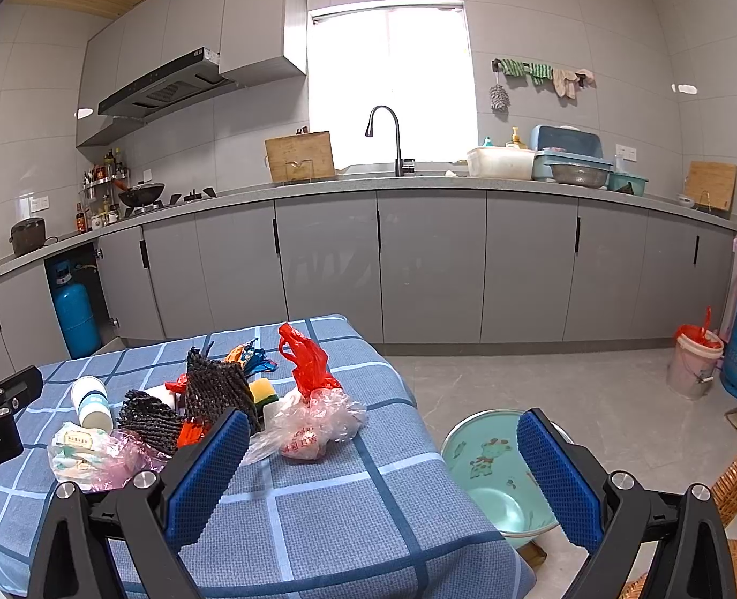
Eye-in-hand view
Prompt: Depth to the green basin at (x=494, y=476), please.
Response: 0.53m

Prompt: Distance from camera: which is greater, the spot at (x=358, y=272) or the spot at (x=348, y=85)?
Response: the spot at (x=348, y=85)

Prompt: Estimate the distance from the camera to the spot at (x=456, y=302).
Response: 1.35m

